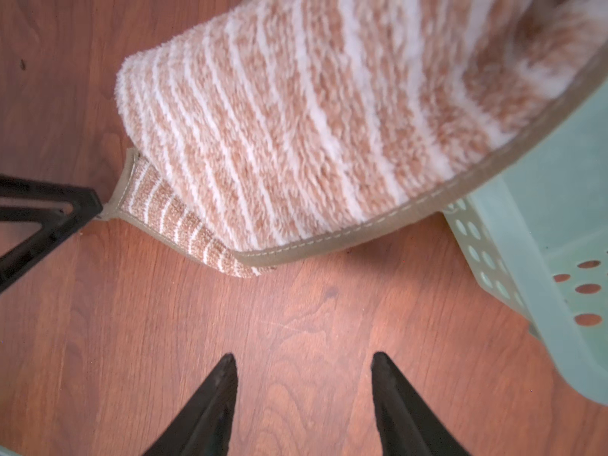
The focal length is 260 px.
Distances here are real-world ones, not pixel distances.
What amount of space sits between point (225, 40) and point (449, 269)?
163mm

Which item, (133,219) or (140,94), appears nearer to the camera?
(140,94)

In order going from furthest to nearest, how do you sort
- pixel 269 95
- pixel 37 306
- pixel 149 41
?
pixel 37 306 → pixel 149 41 → pixel 269 95

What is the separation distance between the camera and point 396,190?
67mm

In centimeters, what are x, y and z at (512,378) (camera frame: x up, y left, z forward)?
(-8.8, -13.1, 15.7)

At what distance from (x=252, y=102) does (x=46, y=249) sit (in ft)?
0.489

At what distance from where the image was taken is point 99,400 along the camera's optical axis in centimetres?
21.1

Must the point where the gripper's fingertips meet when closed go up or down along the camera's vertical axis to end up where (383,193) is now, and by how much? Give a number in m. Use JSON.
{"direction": "up", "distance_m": 0.059}

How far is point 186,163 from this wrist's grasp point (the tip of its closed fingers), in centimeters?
8.7

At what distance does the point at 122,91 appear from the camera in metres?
0.103

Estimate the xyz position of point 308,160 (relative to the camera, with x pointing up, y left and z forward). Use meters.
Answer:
(0.018, -0.001, 0.074)

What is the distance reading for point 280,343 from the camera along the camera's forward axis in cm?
18.2

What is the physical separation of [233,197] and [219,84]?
34 millimetres

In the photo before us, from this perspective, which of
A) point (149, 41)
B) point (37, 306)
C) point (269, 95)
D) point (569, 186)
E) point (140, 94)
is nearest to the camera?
point (269, 95)

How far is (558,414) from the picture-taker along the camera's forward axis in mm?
154

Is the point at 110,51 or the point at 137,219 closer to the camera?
the point at 137,219

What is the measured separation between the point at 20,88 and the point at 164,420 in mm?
271

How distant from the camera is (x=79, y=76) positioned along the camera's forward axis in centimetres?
20.1

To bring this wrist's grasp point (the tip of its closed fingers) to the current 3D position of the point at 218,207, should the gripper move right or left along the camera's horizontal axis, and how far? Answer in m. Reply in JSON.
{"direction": "left", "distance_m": 0.036}

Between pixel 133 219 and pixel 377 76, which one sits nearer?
pixel 377 76

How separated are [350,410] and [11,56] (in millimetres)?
365

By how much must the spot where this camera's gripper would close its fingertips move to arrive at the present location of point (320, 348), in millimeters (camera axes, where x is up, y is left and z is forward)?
(-28, -8, 82)

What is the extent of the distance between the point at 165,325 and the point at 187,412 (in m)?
0.150

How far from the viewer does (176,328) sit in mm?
196

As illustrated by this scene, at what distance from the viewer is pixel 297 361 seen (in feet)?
0.593

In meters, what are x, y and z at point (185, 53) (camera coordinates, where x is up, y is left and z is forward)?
(0.054, 0.039, 0.085)

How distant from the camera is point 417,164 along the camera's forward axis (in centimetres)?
6.3
